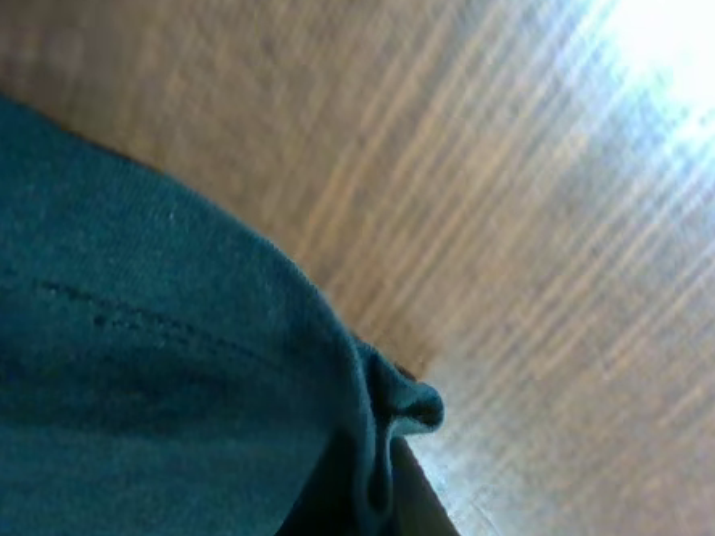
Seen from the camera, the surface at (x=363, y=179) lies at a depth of 7.2 cm.
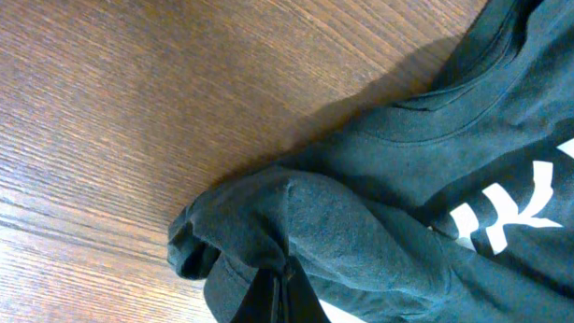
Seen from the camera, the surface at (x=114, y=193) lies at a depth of 16.3 cm.
